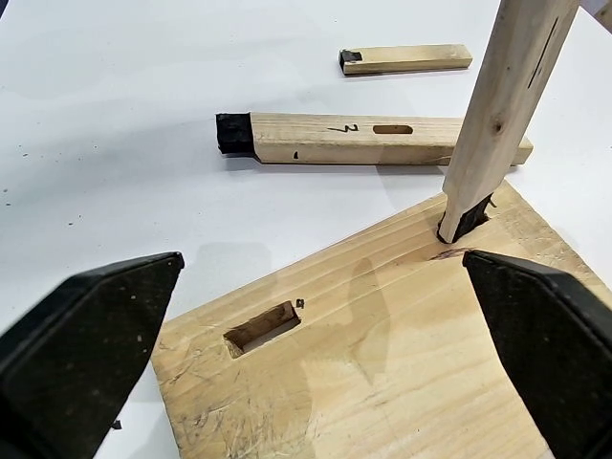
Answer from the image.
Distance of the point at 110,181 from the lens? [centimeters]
20.1 cm
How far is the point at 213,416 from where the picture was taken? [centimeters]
12.2 cm
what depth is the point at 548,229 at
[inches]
6.9 in
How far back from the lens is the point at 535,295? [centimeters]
6.7 cm
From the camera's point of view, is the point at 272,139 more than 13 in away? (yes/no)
No
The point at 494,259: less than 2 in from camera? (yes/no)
No
